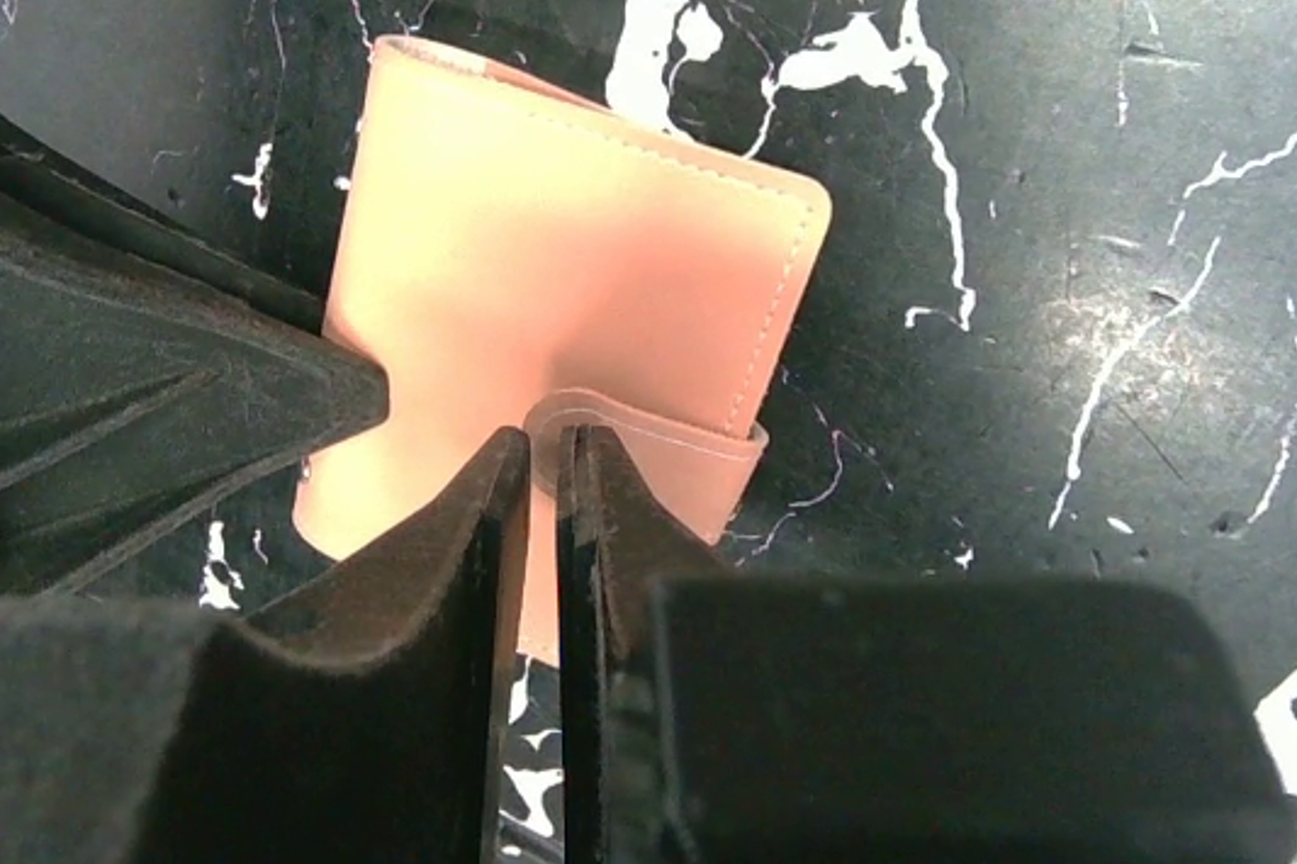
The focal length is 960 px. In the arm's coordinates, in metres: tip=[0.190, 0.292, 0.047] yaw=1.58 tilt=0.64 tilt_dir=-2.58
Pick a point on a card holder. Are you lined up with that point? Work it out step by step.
Card holder: at (553, 264)
Where the gripper would land if lowered straight down: (574, 408)
Error right in the picture: about -0.004 m
Error up in the picture: about 0.025 m
Picture right, in the arm's axes = (cos(yaw), sin(yaw)) = (cos(1.58), sin(1.58)) = (-0.009, 1.000)
Picture up, in the arm's axes = (-sin(yaw), cos(yaw)) = (-1.000, -0.009)
Move = error right * picture right + error up * picture up = -0.004 * (-0.009, 1.000) + 0.025 * (-1.000, -0.009) = (-0.025, -0.004) m
New position = tip + move = (0.190, 0.292) + (-0.025, -0.004) = (0.165, 0.288) m
Distance to move = sqrt((-0.025)^2 + (-0.004)^2) = 0.025 m
Lined up (within 0.02 m)? 0.025 >= 0.02, so no
